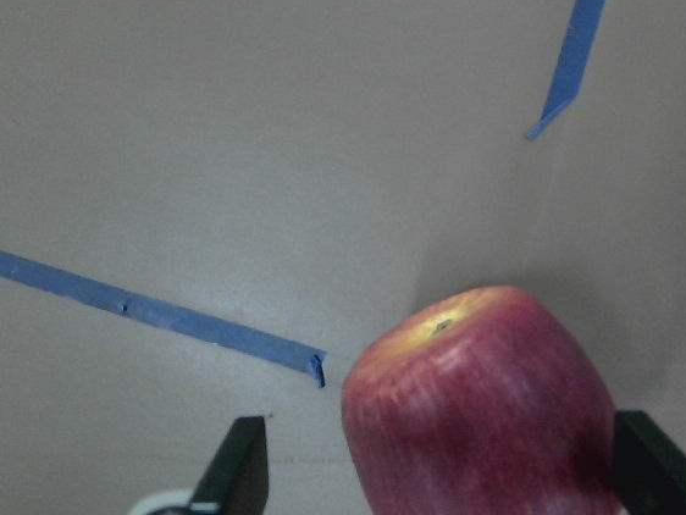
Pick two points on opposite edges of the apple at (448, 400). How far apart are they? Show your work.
Real size ≈ 8.0 cm
Endpoints: (342, 400), (610, 400)
Size in pixels = 610 - 342 = 268 px
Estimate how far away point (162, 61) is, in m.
0.22
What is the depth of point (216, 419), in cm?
21.8
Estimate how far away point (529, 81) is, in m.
0.20
